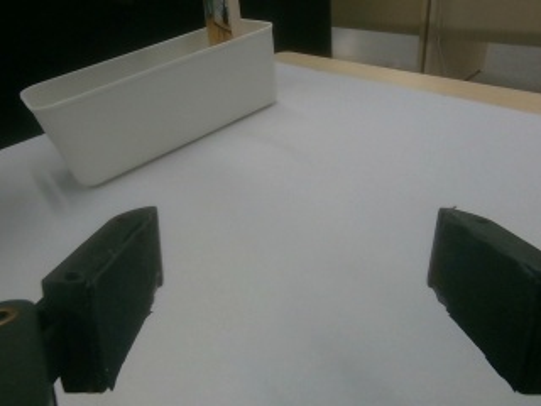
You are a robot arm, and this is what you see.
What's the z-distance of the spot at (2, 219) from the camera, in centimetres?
Approximately 36 cm.

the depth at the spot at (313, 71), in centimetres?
Approximately 55 cm.

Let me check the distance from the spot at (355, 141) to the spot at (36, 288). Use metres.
Approximately 0.31 m.

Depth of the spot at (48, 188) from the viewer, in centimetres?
Approximately 40 cm.

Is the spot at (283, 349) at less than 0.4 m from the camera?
Yes.

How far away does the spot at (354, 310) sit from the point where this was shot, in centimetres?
Approximately 22 cm.

